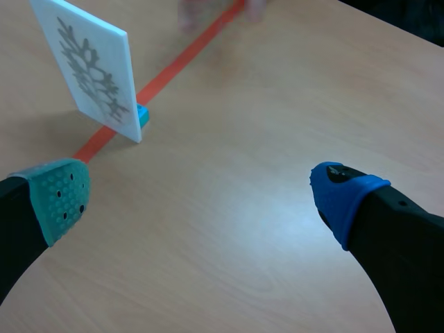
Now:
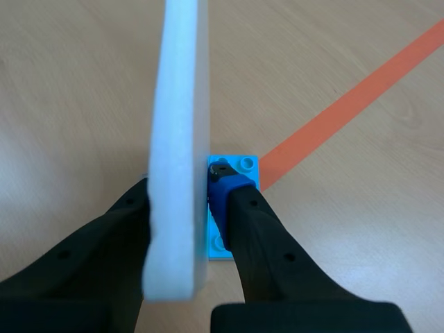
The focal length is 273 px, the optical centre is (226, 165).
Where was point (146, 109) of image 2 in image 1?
[62, 83]
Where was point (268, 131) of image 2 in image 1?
[140, 81]
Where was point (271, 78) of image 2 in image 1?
[137, 53]
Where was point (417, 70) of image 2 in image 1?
[221, 35]
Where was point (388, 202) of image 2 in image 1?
[210, 101]
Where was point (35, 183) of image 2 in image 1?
[2, 134]
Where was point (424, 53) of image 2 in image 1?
[225, 25]
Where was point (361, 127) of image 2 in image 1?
[192, 69]
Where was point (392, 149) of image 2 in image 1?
[210, 77]
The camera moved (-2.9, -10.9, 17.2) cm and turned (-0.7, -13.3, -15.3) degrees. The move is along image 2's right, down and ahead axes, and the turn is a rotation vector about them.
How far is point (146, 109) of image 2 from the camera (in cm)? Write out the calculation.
Same point in image 1: (62, 83)
Lens distortion: small
With the camera's turn undone = (62, 83) rotated by (0.7, 13.3, 15.3) degrees = (162, 58)
Disparity in y = 58 - 109 = -51 px
Pixels from centre = 58 - 165 = -107 px
Depth = (focal length × move down - pixels from centre × move ahead) / disparity = (273 × (-10.9) - (-107) × 17.2) / (-51) = (-2975.7 - (-1840.4)) / (-51) = -1135.3 / (-51) = 22.3 cm
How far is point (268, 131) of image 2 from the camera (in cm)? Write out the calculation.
Same point in image 1: (140, 81)
Lens distortion: small
With the camera's turn undone = (140, 81) rotated by (0.7, 13.3, 15.3) degrees = (230, 69)
Disparity in y = 69 - 131 = -62 px
Pixels from centre = 69 - 165 = -96 px
Depth = (focal length × move down - pixels from centre × move ahead) / disparity = (273 × (-10.9) - (-96) × 17.2) / (-62) = (-2975.7 - (-1651.2)) / (-62) = -1324.5 / (-62) = 21.4 cm
